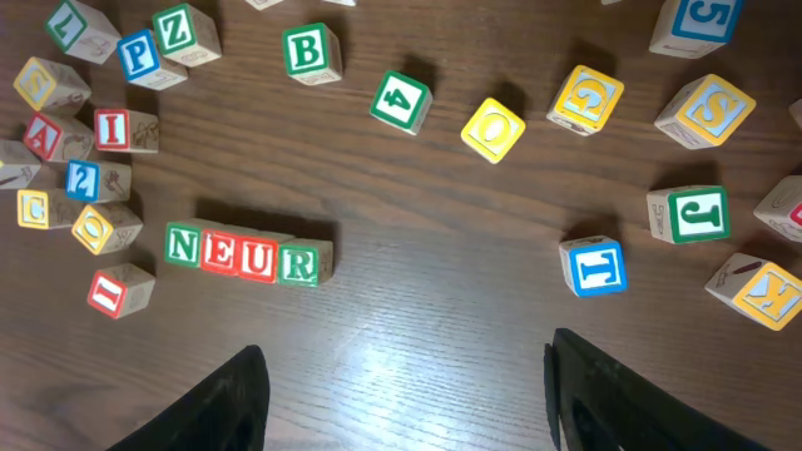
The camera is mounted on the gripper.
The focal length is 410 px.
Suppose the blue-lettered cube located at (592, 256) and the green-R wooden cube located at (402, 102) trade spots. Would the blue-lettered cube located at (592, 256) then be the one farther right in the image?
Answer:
No
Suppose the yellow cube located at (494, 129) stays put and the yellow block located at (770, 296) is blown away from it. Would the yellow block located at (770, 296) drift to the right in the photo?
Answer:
Yes
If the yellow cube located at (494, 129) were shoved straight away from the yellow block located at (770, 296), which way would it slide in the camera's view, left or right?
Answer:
Left
